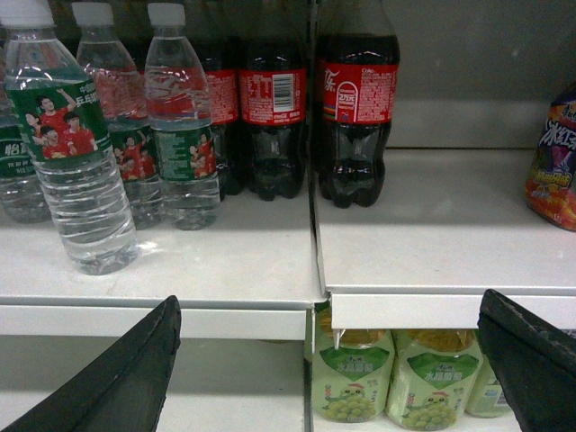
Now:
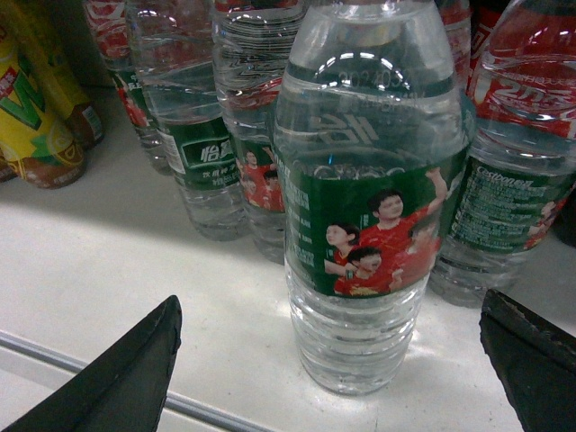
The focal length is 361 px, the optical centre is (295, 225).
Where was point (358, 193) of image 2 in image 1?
[30, 96]
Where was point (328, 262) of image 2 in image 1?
[34, 137]
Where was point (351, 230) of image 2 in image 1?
[36, 116]
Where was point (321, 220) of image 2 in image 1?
[20, 111]
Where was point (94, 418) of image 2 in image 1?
on the gripper
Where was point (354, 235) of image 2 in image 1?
[38, 118]
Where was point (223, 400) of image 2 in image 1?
[11, 290]
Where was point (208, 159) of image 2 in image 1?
[11, 153]
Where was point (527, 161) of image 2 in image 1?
[170, 124]
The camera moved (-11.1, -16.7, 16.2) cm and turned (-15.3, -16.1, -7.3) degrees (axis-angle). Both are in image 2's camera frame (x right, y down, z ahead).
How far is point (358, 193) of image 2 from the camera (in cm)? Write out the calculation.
Same point in image 1: (30, 96)
Lens distortion: small
With the camera's turn undone = (30, 96) rotated by (15.3, 16.1, 7.3) degrees = (160, -25)
Disparity in y = -25 - 193 = -218 px
Pixels from centre = -25 - 225 = -250 px
Depth = (focal length * move down - pixels from centre * move ahead) / disparity = (361 * (-16.7) - (-250) * 16.2) / (-218) = (-6028.7 - (-4050)) / (-218) = -1978.7 / (-218) = 9.1 cm
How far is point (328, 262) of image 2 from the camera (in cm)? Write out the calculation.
Same point in image 1: (34, 137)
Lens distortion: small
With the camera's turn undone = (34, 137) rotated by (15.3, 16.1, 7.3) degrees = (164, 20)
Disparity in y = 20 - 262 = -242 px
Pixels from centre = 20 - 225 = -205 px
Depth = (focal length * move down - pixels from centre * move ahead) / disparity = (361 * (-16.7) - (-205) * 16.2) / (-242) = (-6028.7 - (-3321)) / (-242) = -2707.7 / (-242) = 11.2 cm
